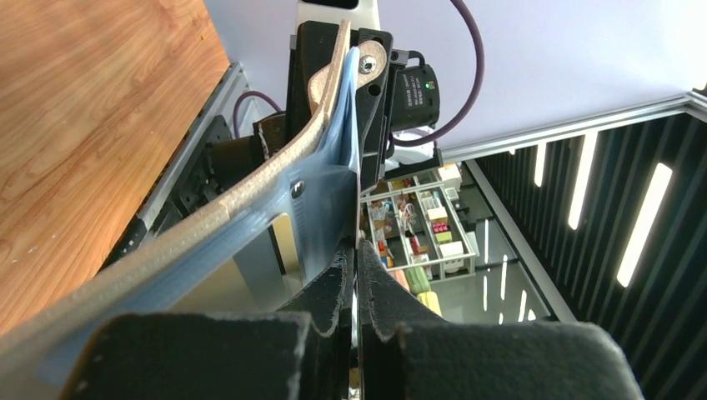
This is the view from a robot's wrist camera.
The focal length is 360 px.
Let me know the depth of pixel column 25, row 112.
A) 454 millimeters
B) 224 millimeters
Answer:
B) 224 millimeters
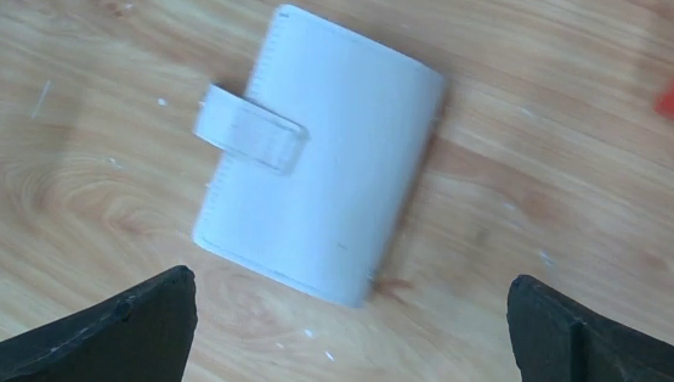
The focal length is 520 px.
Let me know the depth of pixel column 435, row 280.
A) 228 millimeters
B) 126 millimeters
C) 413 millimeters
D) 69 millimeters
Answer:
A) 228 millimeters
